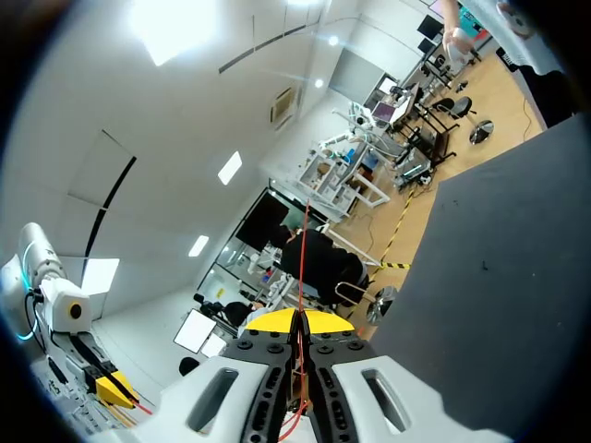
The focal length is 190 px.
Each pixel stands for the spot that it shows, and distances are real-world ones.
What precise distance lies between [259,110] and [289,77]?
34.30 inches

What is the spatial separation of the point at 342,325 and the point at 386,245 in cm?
222.1

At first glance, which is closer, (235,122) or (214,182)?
(235,122)

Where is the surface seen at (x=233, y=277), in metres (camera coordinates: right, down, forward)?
(-2.010, 1.546, 5.445)

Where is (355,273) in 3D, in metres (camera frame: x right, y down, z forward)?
(0.377, 0.326, 1.259)

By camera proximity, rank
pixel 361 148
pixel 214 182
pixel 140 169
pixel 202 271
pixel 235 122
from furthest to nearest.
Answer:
pixel 202 271, pixel 214 182, pixel 361 148, pixel 235 122, pixel 140 169

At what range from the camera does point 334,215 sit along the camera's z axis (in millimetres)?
4877

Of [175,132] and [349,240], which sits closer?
[175,132]

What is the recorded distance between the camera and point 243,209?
18.277 feet

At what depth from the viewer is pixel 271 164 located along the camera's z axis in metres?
4.72

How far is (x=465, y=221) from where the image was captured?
27.9cm

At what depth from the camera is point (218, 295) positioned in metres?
5.31

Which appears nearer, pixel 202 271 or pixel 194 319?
pixel 194 319

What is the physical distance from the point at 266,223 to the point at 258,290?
13.034ft

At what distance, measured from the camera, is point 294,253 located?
1.30m

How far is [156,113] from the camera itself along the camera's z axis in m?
1.19

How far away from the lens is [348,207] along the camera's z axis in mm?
4545

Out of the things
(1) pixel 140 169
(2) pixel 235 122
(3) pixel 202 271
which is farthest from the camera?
(3) pixel 202 271

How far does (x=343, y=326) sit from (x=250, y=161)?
443.6 cm

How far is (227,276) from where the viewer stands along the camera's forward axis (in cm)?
542.4

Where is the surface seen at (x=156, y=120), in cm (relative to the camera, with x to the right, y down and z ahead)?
(-134.8, -98.6, 124.9)

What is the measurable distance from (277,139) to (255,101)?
2.08m

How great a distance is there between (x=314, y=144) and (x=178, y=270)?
460.8cm
